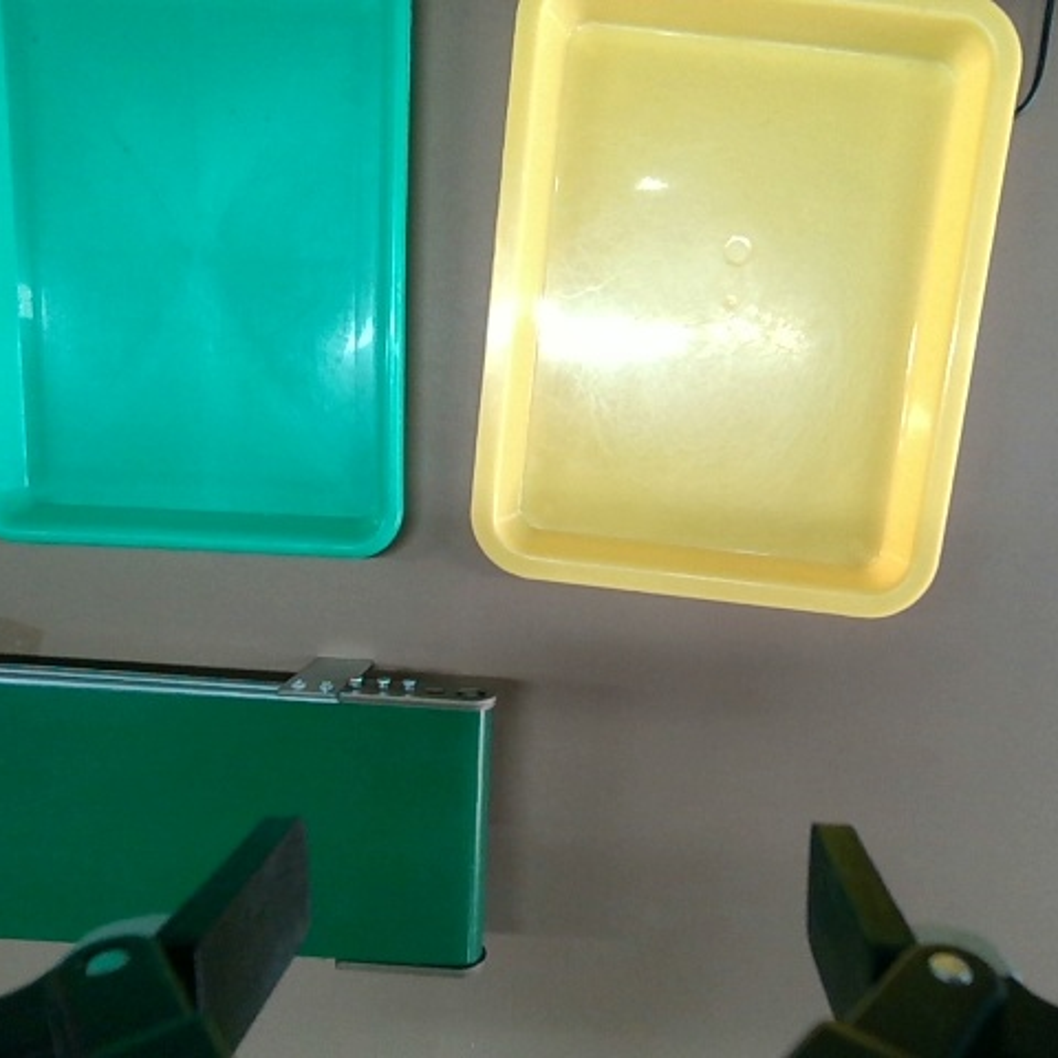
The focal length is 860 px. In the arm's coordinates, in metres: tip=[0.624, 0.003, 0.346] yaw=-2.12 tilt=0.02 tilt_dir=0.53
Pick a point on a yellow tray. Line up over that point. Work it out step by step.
Yellow tray: at (752, 188)
Going straight down, the gripper lands at: (610, 578)
Error right in the image ≈ 0.081 m
Error up in the image ≈ 0.217 m
Image right, in the arm's axes = (cos(yaw), sin(yaw)) = (cos(-2.12), sin(-2.12)) = (-0.522, -0.853)
Image up, in the arm's axes = (-sin(yaw), cos(yaw)) = (0.853, -0.522)
Move = error right * image right + error up * image up = 0.081 * (-0.522, -0.853) + 0.217 * (0.853, -0.522) = (0.143, -0.182) m
Target = tip + move = (0.624, 0.003) + (0.143, -0.182) = (0.767, -0.179) m
Distance to move = sqrt(0.143^2 + (-0.182)^2) = 0.231 m
Lined up before the move (within 0.02 m)? 0.231 >= 0.02, so no
